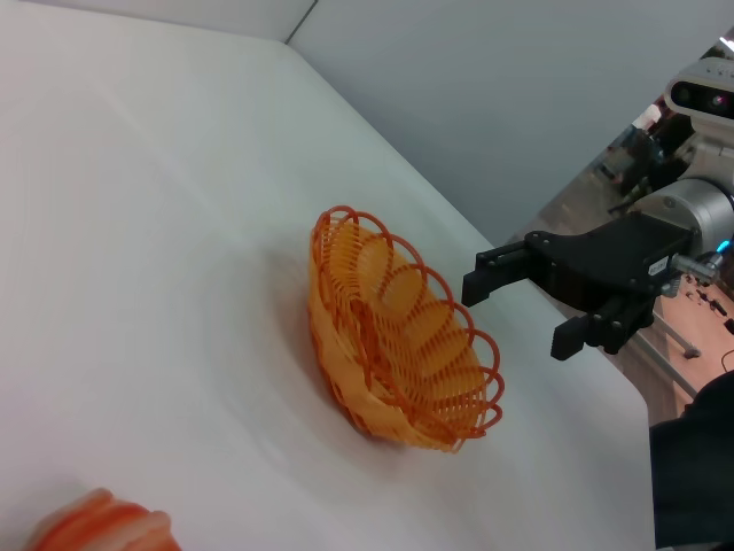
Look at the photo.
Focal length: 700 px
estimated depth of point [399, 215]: 65.3cm.
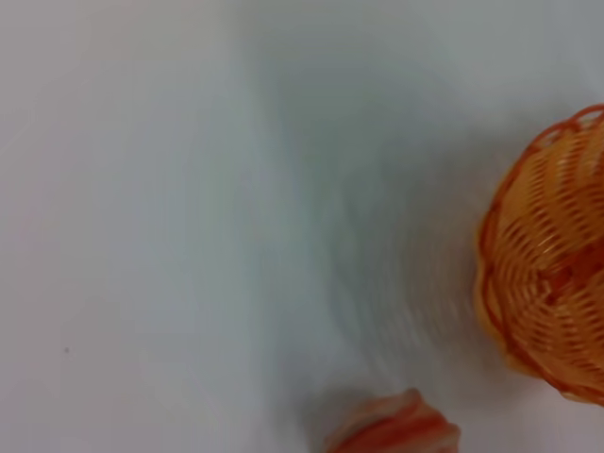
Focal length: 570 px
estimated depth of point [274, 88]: 27.5cm.
